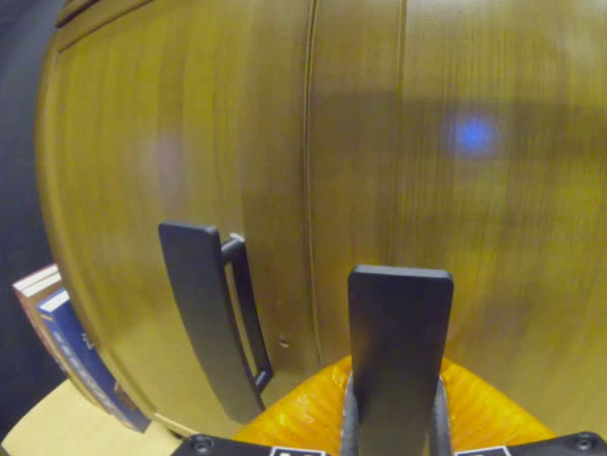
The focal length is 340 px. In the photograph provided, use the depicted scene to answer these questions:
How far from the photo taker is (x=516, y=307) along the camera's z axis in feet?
0.38

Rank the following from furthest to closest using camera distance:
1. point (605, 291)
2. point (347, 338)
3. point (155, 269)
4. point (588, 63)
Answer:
point (155, 269), point (347, 338), point (605, 291), point (588, 63)

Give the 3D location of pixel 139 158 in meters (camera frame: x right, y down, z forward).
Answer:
(-0.100, -0.045, 0.175)

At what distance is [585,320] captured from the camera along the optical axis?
0.10 m

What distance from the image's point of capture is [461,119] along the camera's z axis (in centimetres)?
10.5

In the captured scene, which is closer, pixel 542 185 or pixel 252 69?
pixel 542 185

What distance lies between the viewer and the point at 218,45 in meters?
0.14

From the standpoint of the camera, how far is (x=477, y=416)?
0.253ft

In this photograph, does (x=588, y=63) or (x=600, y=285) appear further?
(x=600, y=285)

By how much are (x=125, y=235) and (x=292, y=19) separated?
0.571 feet

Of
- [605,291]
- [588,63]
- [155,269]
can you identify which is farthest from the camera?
[155,269]

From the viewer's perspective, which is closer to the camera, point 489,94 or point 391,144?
point 489,94

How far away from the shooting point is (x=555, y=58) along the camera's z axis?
0.08 m

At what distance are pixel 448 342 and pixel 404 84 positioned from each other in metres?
0.13

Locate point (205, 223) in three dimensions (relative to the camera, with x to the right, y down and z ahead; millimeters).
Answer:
(-52, -3, 169)

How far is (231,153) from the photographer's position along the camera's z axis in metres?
0.15

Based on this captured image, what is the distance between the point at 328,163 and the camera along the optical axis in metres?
0.13

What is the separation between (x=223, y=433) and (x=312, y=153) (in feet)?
1.03

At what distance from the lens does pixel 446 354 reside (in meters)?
0.14

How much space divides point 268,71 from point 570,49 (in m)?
0.12

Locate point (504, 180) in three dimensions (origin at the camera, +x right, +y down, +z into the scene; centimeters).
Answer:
(7.2, -2.1, 10.3)

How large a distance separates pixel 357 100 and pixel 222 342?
13.2 cm

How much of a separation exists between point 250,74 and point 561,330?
0.19 metres
